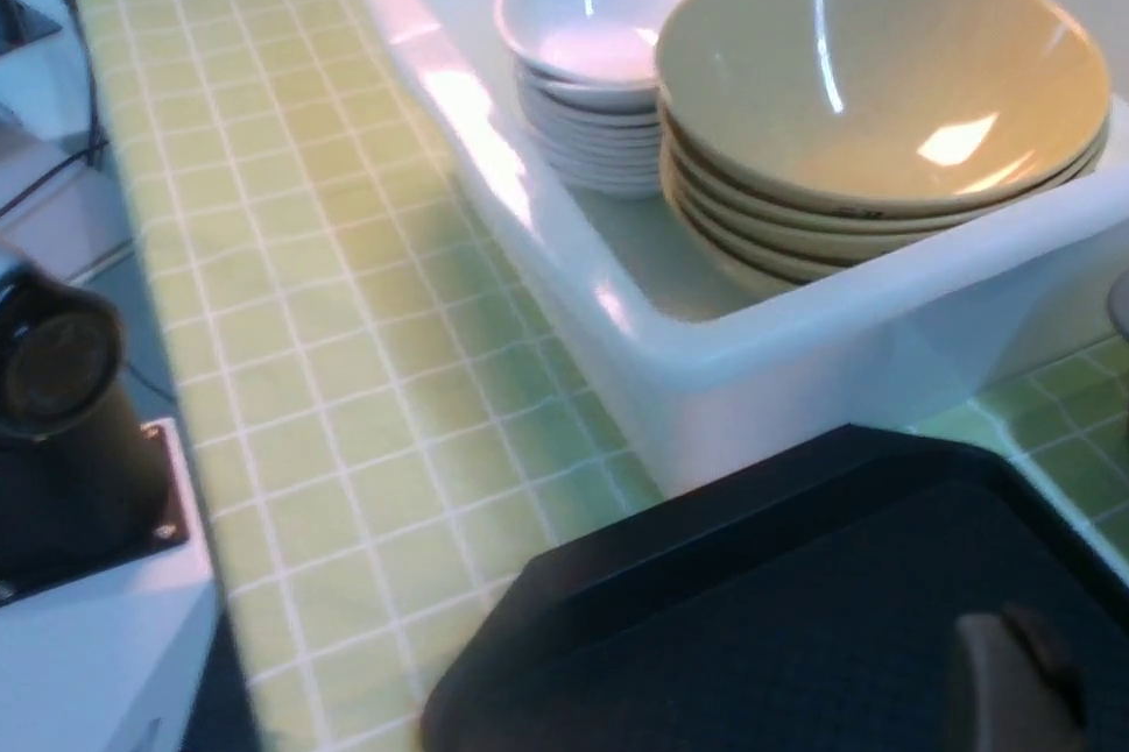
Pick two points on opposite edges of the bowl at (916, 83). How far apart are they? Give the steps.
Actual span ~ 22.0 cm
Edges: (661, 96), (1110, 96)
Apparent span = 1110 - 661 = 449 px
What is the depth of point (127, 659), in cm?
48.8
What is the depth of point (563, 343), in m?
0.605
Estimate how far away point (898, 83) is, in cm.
59.4
